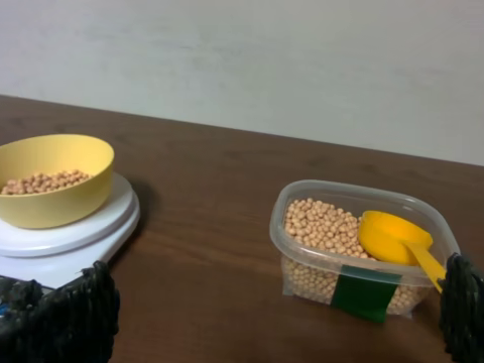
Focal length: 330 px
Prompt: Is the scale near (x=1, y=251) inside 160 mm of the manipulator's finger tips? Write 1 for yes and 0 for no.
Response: 0

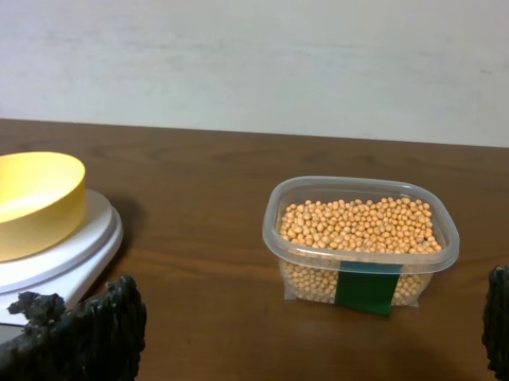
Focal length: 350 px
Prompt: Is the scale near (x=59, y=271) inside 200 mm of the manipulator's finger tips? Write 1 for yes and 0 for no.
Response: 0

